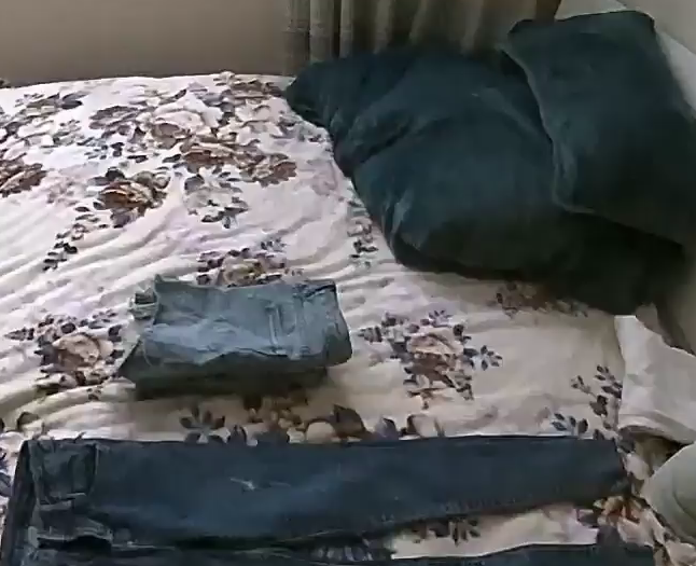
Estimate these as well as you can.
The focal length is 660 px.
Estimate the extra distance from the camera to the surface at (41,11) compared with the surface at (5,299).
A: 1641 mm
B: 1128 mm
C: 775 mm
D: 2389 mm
C
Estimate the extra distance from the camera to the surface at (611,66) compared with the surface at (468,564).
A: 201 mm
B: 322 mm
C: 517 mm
C
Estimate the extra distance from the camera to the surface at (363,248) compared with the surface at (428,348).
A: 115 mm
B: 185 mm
B
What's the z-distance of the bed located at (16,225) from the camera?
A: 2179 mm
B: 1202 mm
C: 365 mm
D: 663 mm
B
